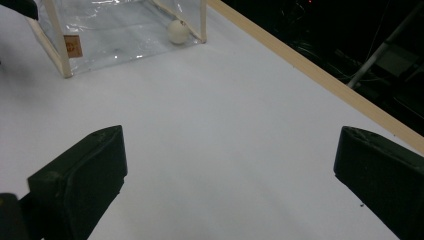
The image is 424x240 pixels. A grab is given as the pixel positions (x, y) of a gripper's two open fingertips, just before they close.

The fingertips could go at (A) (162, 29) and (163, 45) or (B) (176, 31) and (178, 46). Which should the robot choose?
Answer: B

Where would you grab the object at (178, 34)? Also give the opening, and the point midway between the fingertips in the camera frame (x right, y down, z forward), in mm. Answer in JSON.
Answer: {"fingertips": [[165, 40], [191, 38]], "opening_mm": 49, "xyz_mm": [-59, -148, 396]}

